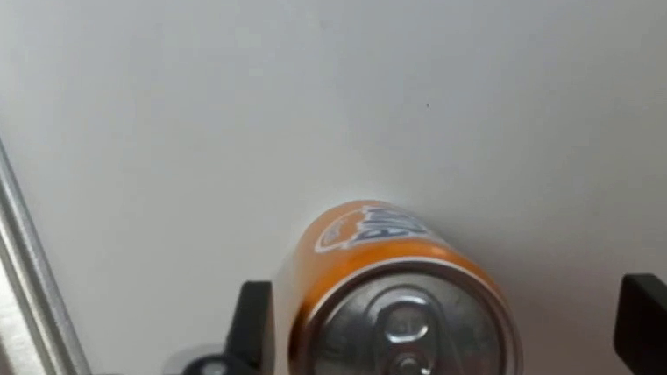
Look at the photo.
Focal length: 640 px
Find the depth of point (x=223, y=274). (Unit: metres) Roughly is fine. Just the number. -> 0.25
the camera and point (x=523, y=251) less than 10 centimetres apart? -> no
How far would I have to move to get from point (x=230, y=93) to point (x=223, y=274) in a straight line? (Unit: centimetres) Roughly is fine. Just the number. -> 7
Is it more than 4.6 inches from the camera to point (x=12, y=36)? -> yes
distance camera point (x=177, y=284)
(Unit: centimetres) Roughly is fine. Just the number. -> 25
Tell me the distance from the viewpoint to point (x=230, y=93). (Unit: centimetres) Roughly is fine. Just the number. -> 24
